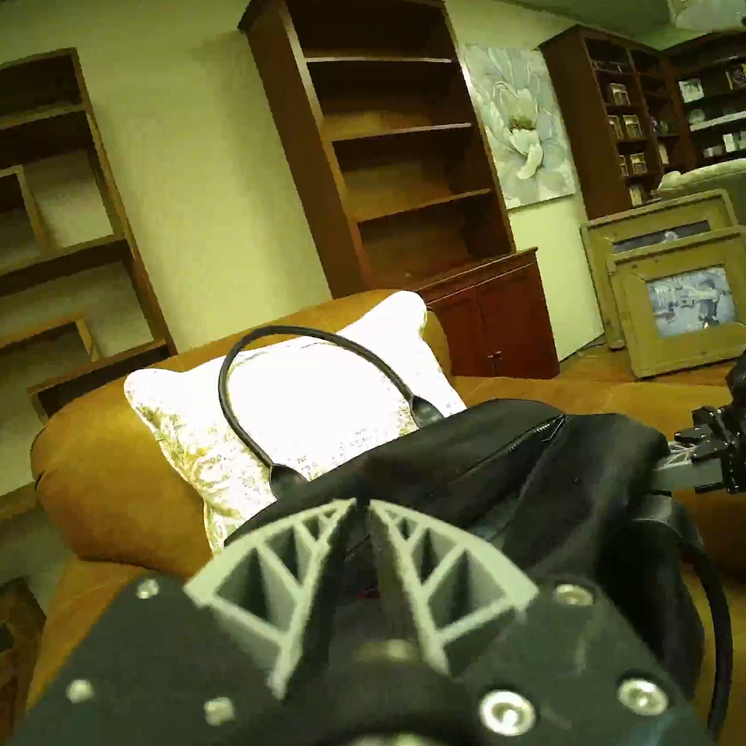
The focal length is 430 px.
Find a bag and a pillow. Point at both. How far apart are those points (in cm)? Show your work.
Bag: at (548, 485), depth: about 33.4 cm
Pillow: at (310, 401), depth: about 51.3 cm
Offset in the image plane: about 21.6 cm
Depth offset = 51.3 - 33.4 = 17.9 cm
Total distance = sqrt(offset in the image plane^2 + depth offset^2) = sqrt(21.6^2 + 17.9^2) = 28.1 cm
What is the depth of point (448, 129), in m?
1.91
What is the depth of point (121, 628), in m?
0.07
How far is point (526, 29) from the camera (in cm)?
257.3
